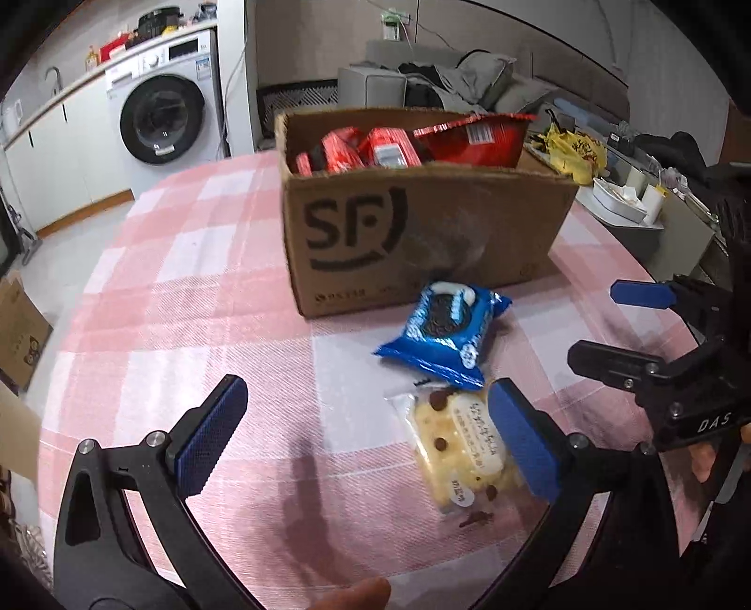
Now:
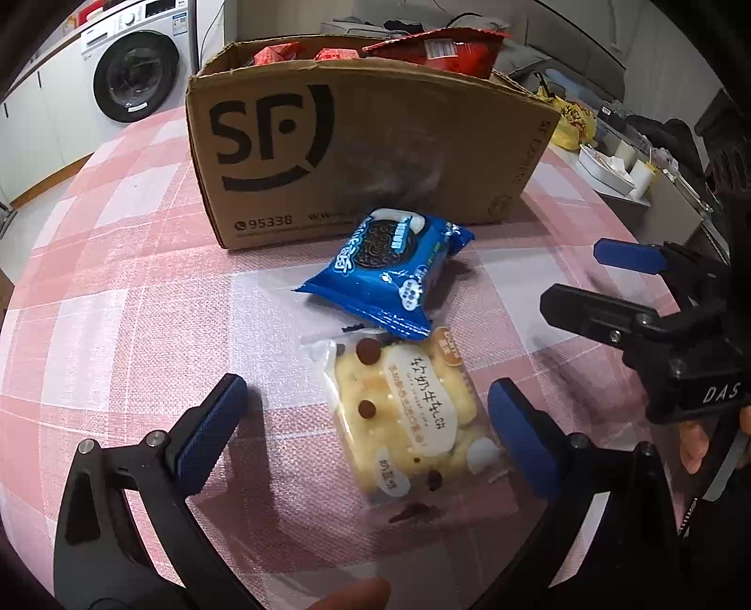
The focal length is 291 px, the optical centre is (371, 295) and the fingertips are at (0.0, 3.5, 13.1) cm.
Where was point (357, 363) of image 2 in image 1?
[430, 410]
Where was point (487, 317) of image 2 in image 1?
[523, 365]
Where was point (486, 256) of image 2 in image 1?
[519, 312]
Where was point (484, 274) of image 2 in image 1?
[519, 329]
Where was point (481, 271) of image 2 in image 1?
[517, 326]
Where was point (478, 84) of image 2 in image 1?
[516, 176]
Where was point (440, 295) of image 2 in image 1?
[486, 349]
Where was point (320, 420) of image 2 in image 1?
[401, 456]
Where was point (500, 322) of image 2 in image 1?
[533, 368]
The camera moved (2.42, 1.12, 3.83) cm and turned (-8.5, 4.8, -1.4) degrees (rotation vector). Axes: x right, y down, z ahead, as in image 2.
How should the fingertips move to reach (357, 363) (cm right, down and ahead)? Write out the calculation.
In image 1: (430, 410)
Lens distortion: too large to triangulate
Depth ≈ 12.6 cm
Right of the camera = (x − centre x) × depth / focal length = (357 − 371) × 12.6 / 291 = -0.6 cm
Down from the camera = (y − centre y) × depth / focal length = (363 − 295) × 12.6 / 291 = 2.9 cm
From the fingertips = (right, down, depth) − fingertips = (-0.6, 2.9, 12.6) − (0.0, 3.5, 13.1) = (-0.6, -0.6, -0.5) cm
Between the fingers? yes
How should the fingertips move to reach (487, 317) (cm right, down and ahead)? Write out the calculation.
In image 1: (523, 365)
Lens distortion: too large to triangulate
Depth ≈ 15.5 cm
Right of the camera ≈ 6.6 cm
Down from the camera ≈ 1.2 cm
From the fingertips = (right, down, depth) − fingertips = (6.6, 1.2, 15.5) − (0.0, 3.5, 13.1) = (6.6, -2.3, 2.4) cm
Between the fingers? no
